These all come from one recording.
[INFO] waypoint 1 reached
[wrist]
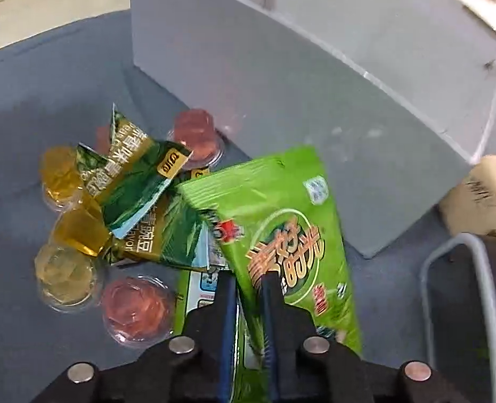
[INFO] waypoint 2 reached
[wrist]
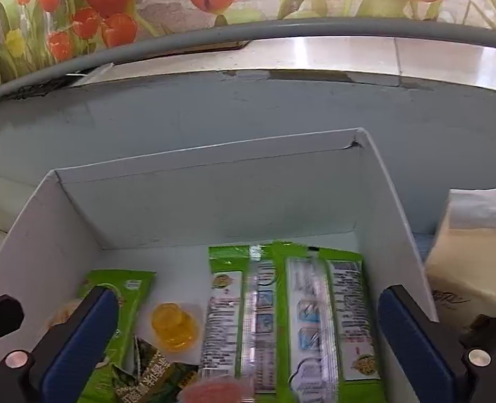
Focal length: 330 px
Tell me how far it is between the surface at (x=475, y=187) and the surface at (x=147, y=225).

about 37.2 centimeters

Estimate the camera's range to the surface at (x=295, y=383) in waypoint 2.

about 18.2 centimeters

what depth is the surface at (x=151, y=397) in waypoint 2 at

about 20.2 centimeters

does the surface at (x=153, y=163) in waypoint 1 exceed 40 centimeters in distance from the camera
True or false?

false

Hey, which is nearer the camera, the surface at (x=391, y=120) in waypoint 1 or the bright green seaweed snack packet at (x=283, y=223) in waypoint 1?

the bright green seaweed snack packet at (x=283, y=223) in waypoint 1

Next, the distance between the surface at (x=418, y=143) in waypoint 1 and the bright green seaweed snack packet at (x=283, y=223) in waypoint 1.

about 10.5 centimeters

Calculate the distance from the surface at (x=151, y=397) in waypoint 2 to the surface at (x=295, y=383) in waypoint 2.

about 10.6 centimeters

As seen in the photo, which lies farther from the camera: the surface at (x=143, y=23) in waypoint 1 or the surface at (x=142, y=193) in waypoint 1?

the surface at (x=143, y=23) in waypoint 1

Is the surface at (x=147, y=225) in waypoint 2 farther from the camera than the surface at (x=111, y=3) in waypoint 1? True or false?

false

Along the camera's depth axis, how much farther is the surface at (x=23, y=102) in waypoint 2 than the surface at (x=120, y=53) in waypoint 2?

about 19.0 centimeters

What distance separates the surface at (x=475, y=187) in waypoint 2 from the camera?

about 32.0 centimeters

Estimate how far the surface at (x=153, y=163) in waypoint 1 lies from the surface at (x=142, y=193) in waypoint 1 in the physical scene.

about 2.3 centimeters

